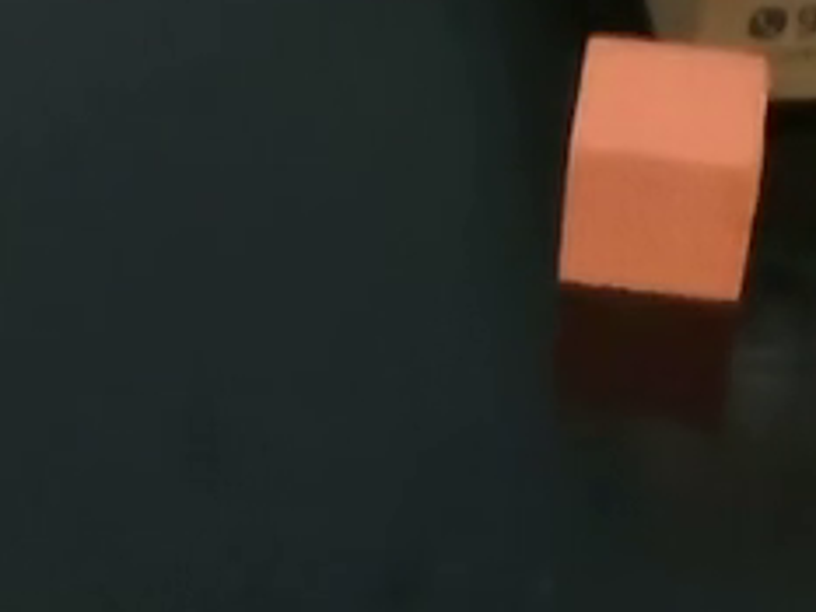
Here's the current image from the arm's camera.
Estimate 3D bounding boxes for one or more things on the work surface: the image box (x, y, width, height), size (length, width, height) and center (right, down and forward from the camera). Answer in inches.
1. orange cube: [557, 38, 210, 385], [2.4, 1.4, 1.5], [1.9, -0.6, 16.6] in

